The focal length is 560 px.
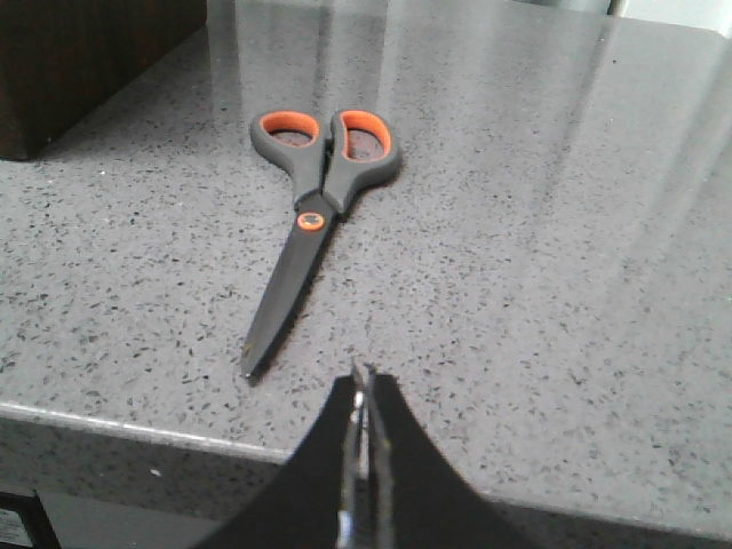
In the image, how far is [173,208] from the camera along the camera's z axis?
228 millimetres

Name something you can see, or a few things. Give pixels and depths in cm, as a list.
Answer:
- box (80, 57): 26.3 cm
- scissors (313, 206): 22.2 cm

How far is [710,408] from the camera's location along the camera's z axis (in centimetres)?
17.1

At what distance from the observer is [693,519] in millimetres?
141

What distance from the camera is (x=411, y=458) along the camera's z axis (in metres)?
0.082

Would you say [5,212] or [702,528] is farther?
[5,212]

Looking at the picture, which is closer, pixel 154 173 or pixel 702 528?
pixel 702 528

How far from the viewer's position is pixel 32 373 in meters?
0.157

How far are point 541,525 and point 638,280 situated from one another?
117 millimetres

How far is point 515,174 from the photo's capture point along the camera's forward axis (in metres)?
0.288

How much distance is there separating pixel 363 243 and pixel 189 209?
0.073 m

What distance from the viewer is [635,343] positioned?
0.192m

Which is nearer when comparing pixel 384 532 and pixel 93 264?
pixel 384 532

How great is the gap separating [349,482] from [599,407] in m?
0.115

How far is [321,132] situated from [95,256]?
0.118m

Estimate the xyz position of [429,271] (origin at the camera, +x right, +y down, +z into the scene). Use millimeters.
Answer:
(22, 3, 212)

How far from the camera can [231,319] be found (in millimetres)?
181

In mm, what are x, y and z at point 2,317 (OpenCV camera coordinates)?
(-113, 17, 174)
